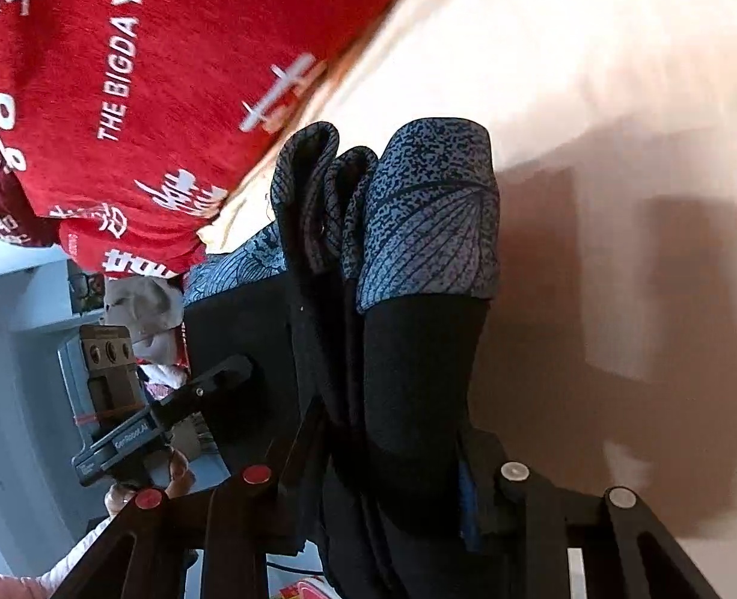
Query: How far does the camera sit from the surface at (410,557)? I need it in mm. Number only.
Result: 95
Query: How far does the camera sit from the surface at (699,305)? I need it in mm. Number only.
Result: 105
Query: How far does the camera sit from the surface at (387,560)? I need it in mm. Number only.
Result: 102
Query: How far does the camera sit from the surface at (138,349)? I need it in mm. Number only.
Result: 1449
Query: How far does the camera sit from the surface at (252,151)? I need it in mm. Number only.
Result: 438
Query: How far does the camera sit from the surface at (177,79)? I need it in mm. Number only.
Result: 312
